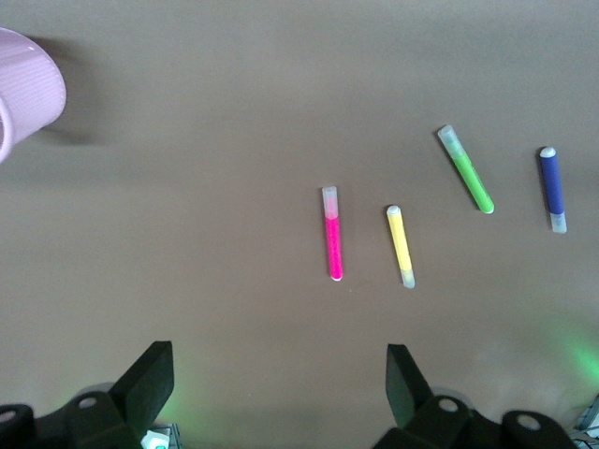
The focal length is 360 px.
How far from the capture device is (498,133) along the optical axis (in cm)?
39.5

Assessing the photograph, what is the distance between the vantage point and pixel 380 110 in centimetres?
36.6

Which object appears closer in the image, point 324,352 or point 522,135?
point 522,135

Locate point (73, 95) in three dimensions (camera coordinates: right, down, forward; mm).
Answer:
(-205, -119, 323)

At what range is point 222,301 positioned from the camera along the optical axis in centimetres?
47.8

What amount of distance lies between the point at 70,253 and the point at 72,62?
0.21m

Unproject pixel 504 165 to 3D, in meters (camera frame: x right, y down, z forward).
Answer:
(0.236, -0.074, 0.419)

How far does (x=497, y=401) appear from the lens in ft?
2.32

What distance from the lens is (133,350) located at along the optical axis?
50.7 centimetres

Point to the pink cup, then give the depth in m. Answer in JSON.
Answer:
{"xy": [24, 84], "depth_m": 0.264}

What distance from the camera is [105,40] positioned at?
0.30m

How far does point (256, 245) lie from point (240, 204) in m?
0.06

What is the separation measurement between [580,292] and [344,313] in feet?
1.23

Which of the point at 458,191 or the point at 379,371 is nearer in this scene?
the point at 458,191

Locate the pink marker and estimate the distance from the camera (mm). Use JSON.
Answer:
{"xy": [332, 235], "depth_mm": 429}

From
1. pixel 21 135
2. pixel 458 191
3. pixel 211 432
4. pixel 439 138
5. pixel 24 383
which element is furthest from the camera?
pixel 211 432

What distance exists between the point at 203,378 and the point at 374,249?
1.098 feet

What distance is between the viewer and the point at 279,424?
2.157ft

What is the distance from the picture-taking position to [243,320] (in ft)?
1.65
